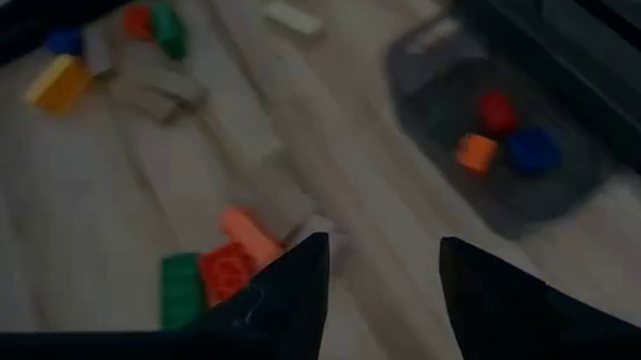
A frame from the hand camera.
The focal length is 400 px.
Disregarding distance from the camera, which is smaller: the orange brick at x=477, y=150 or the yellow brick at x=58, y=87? orange brick
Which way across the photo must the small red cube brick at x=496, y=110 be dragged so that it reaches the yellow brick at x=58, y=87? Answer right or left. left
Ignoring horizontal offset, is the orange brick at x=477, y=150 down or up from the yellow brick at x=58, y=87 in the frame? down
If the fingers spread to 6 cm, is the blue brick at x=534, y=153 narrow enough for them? yes
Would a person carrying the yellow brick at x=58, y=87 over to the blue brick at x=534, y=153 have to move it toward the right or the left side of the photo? right
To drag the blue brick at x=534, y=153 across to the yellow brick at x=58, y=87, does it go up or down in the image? up
